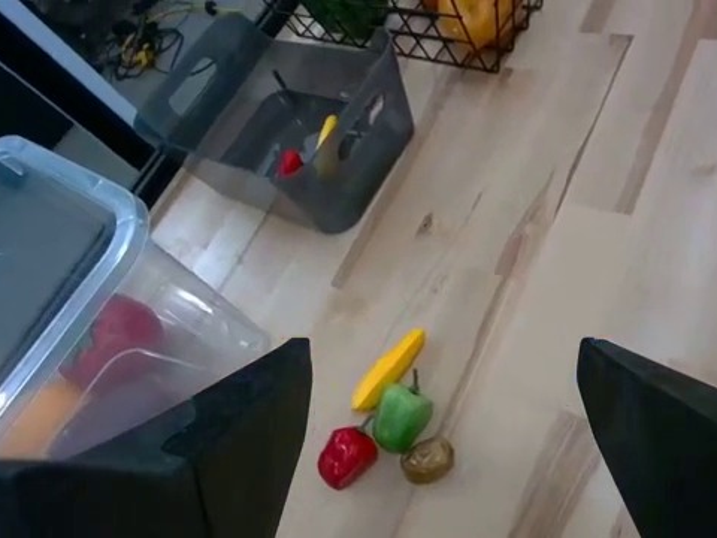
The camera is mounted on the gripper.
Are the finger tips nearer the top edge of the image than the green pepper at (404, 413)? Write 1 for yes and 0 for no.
1.

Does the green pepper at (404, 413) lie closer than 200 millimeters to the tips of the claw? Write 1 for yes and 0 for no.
1

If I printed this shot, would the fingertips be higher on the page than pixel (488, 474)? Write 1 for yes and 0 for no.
1.

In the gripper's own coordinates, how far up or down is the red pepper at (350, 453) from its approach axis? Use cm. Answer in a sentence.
For the arm to point straight at the red pepper at (350, 453), its up/down shift in the gripper's own frame is 13.1 centimeters down.

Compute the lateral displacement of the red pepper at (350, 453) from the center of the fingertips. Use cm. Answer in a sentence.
To be in line with the red pepper at (350, 453), the fingertips should slide 4.0 centimeters to the left.

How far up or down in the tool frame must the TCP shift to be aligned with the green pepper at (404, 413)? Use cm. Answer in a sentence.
The TCP, moving up or down in gripper coordinates to center on the green pepper at (404, 413), needs to go 10.8 centimeters down.

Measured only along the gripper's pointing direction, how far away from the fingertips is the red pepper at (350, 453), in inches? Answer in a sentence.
The fingertips would draw level with the red pepper at (350, 453) after a forward move of 4.8 inches.

